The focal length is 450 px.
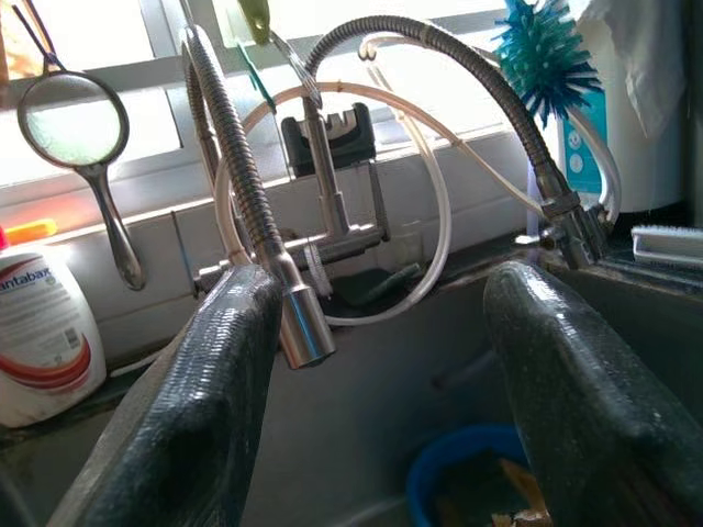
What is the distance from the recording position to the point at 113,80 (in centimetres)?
37.5

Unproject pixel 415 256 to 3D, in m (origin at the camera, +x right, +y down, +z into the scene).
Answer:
(0.065, -0.006, 0.461)

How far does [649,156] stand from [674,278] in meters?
0.122

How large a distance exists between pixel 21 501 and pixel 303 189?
34.1cm

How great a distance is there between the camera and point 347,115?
447 millimetres

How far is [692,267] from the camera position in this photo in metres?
0.347

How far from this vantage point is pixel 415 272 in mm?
427

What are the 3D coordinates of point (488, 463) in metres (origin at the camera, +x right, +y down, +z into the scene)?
(0.141, 0.209, 0.457)

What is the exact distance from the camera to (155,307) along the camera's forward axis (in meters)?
0.412

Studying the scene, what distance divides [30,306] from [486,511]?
0.425 metres

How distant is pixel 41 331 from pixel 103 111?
18.7cm

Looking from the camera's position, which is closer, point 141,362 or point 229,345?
point 229,345

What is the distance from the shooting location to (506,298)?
0.287 ft

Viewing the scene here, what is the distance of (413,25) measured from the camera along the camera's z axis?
31.4 centimetres

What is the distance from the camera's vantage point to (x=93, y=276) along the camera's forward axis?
392mm

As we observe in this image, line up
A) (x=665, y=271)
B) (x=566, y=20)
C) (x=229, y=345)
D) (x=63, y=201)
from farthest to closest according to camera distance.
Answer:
(x=63, y=201) > (x=665, y=271) > (x=566, y=20) > (x=229, y=345)

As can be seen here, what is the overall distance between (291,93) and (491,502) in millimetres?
414

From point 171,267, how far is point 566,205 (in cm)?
33.5

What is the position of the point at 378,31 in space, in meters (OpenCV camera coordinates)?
(0.019, -0.174, 0.333)

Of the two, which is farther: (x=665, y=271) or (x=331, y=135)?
(x=331, y=135)

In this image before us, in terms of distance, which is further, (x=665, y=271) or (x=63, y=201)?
(x=63, y=201)

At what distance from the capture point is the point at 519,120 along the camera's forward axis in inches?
11.63

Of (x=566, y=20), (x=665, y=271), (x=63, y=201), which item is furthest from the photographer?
(x=63, y=201)
